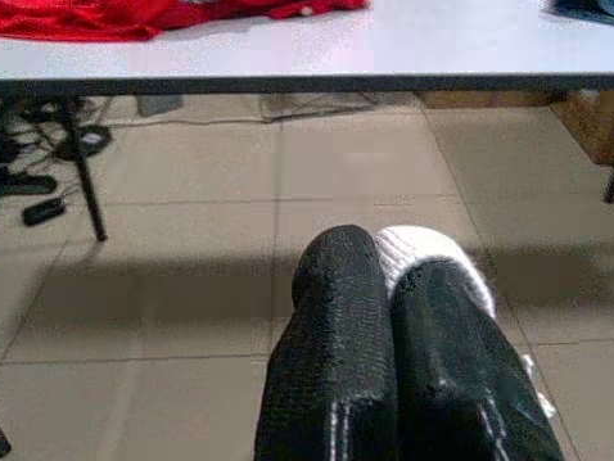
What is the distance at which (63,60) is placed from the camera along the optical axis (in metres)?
0.489

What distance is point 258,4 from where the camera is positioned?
58.2 cm

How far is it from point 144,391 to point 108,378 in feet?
0.265

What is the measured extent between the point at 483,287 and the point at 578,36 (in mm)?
576

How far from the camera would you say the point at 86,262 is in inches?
50.35

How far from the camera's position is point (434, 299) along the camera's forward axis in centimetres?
7.2

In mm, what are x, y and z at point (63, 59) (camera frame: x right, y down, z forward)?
(-224, -158, 489)

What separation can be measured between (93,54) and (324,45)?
220 millimetres

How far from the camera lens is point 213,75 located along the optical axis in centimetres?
45.8

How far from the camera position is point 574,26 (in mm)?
571

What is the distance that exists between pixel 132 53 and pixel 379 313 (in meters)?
0.502

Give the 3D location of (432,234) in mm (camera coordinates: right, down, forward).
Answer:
(21, 1, 87)

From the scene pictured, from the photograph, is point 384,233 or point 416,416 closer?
point 416,416

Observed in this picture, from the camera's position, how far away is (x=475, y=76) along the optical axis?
0.463m

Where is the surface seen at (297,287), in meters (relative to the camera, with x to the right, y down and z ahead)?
(-0.002, 0.009, 0.086)

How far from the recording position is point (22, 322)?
1137 millimetres

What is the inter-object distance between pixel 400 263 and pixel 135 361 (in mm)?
1067

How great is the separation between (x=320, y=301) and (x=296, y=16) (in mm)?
581

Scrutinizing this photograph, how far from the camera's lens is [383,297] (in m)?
0.073
